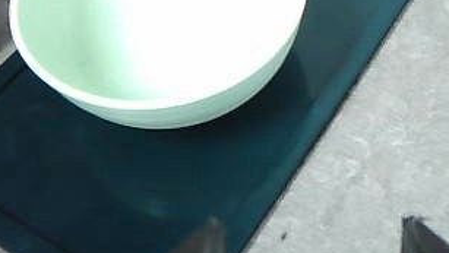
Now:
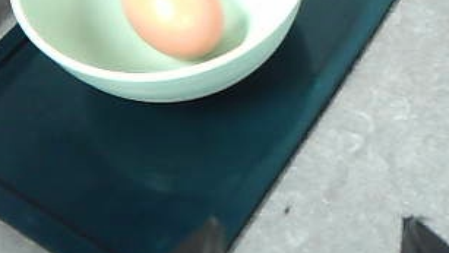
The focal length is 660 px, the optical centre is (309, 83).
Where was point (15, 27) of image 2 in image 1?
[14, 52]
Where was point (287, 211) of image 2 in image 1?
[283, 237]
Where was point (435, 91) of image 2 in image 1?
[431, 117]
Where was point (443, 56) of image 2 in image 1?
[439, 82]
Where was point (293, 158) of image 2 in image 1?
[290, 184]
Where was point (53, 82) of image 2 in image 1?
[52, 108]
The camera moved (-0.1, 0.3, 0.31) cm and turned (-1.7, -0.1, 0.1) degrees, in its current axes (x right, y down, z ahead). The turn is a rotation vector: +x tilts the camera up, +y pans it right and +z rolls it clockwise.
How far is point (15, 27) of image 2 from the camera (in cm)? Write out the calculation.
Match in image 1: (14, 52)
Lens distortion: small
Without the rotation = (14, 52) rotated by (1.7, 0.1, -0.1) degrees = (15, 33)
Parallax in y = 33 - 27 = 6 px, too small to triangulate
Estimated depth ≈ 35.2 cm
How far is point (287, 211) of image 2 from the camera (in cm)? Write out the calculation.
Match in image 1: (283, 237)
Lens distortion: small
Without the rotation = (283, 237) rotated by (1.7, 0.1, -0.1) degrees = (285, 217)
Parallax in y = 217 - 211 = 6 px, too small to triangulate
Estimated depth ≈ 29.9 cm
